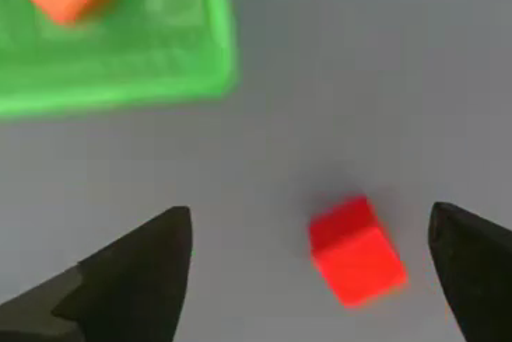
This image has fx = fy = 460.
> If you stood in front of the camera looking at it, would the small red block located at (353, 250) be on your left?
Yes.
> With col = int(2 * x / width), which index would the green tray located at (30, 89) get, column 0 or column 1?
Column 0.
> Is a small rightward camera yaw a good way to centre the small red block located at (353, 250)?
Yes.
